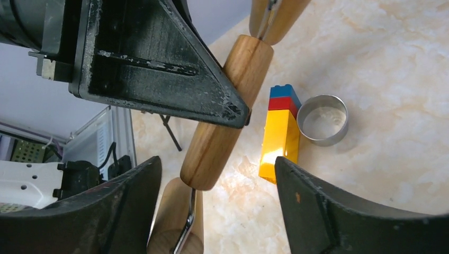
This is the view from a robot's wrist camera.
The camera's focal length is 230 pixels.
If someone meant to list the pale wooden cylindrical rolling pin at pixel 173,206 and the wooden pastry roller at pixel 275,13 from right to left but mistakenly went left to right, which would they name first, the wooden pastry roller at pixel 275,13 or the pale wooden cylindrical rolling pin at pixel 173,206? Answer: the pale wooden cylindrical rolling pin
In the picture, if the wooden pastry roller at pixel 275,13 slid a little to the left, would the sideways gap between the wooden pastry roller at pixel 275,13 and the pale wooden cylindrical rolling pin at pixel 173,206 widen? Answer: no
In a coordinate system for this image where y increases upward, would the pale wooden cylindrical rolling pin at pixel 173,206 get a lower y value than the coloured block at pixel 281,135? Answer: yes
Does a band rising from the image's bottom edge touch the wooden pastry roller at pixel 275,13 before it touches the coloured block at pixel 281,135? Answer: no
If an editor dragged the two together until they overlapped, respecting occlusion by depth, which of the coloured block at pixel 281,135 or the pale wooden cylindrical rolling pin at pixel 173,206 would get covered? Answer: the coloured block
